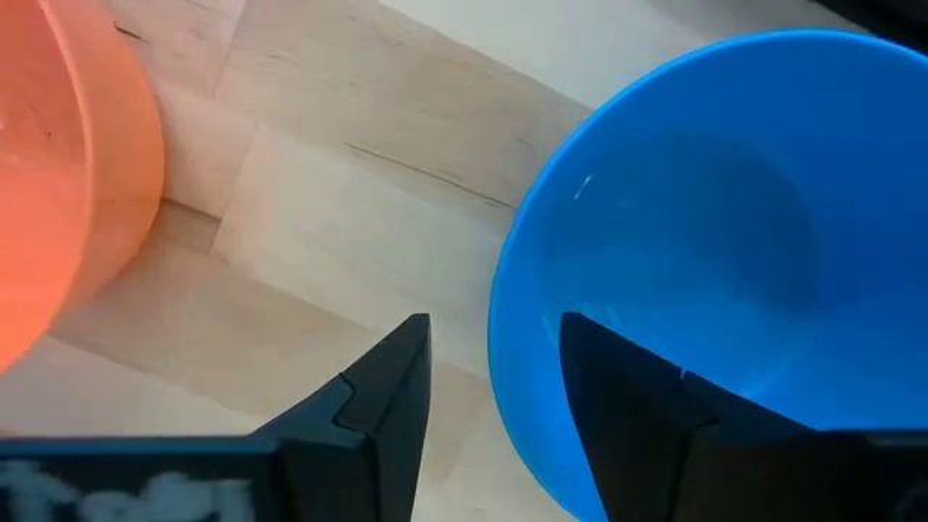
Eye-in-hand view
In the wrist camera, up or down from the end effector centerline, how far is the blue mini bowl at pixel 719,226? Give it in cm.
up 1.4
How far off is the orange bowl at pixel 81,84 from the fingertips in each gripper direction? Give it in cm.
left 8.4, up 5.5, forward 0.0
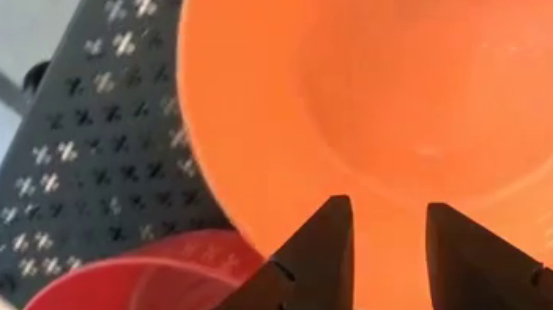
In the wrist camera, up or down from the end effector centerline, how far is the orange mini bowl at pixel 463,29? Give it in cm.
up 3.3
